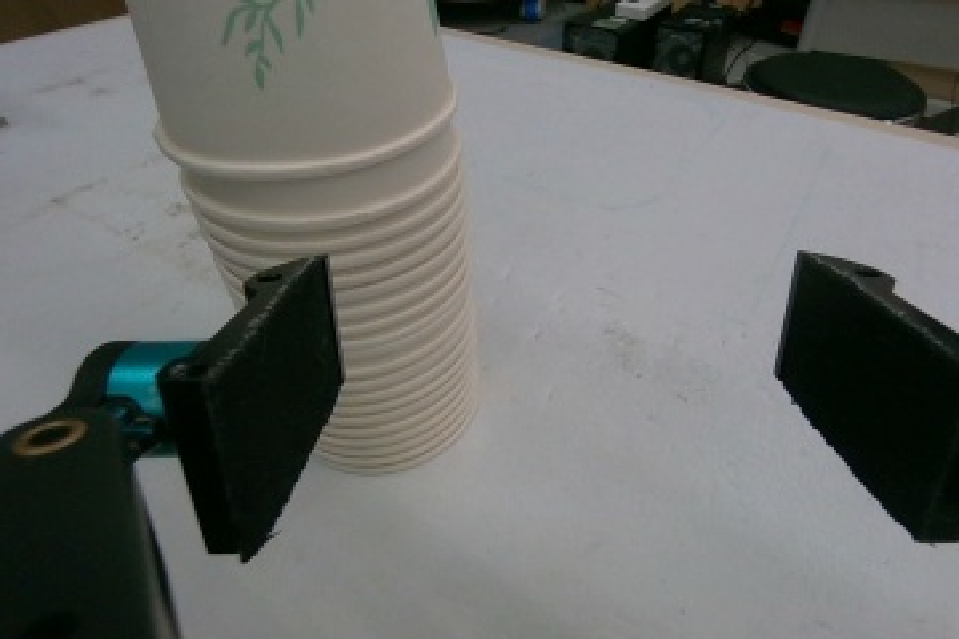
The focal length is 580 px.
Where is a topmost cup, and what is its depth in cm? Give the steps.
Pixel: (305, 89)
Edge pixels: (153, 90), (451, 90)
Size in pixels = 451 − 153 = 298 px
Physical size ≈ 6.6 cm
Depth = focal length × physical size / size in pixels = 580 × 6.6 / 298 = 12.8 cm
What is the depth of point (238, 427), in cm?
7.2
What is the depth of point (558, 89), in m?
0.441
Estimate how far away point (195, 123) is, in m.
0.123
